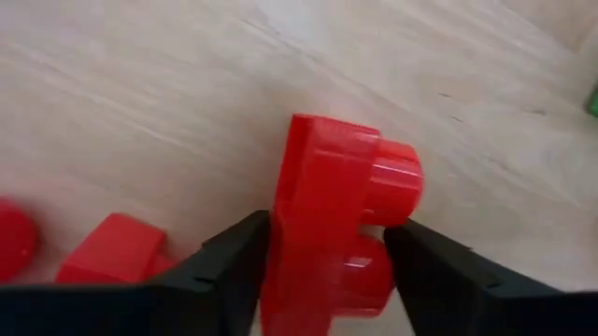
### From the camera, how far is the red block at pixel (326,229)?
Around 0.079 m.

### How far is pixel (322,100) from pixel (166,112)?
0.046 m

